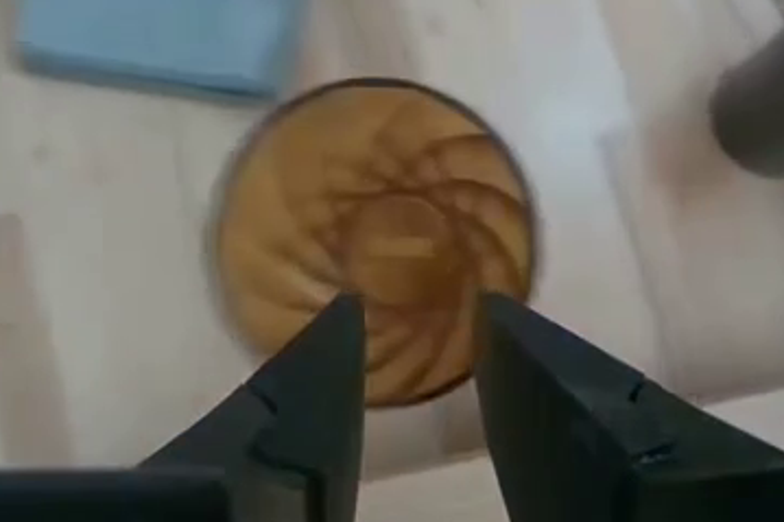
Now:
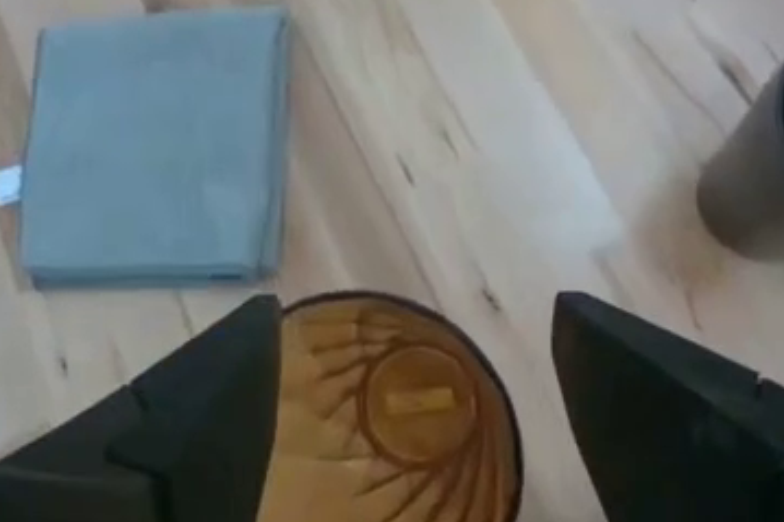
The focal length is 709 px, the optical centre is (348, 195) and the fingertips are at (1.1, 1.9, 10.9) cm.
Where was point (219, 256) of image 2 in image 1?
[227, 69]
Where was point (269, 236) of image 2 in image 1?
[280, 56]
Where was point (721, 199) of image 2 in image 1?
[734, 111]
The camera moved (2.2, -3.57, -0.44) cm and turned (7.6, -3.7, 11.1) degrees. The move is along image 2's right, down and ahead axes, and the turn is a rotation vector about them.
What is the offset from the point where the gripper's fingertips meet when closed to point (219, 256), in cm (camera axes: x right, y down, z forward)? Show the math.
Same point in image 1: (227, 69)
Lens distortion: small
With the camera's turn undone = (227, 69) rotated by (-7.6, 3.7, -11.1) degrees = (262, 185)
Disparity in y = 185 - 256 = -71 px
Pixels from centre = 185 - 195 = -10 px
Depth = (focal length × move down - pixels from centre × move ahead) / disparity = (709 × (-3.57) - (-10) × (-0.44)) / (-71) = (-2531.13 - 4.4) / (-71) = -2535.53 / (-71) = 35.7 cm
Right of the camera = (x - centre x) × depth / focal length = (219 - 348) × 35.7 / 709 = -6.5 cm
Down from the camera = (y - centre y) × depth / focal length = (256 - 195) × 35.7 / 709 = 3.1 cm
From the fingertips = (right, down, depth) - fingertips = (-6.5, 3.1, 35.7) - (1.1, 1.9, 10.9) = (-7.6, 1.2, 24.8) cm
Between the fingers? no
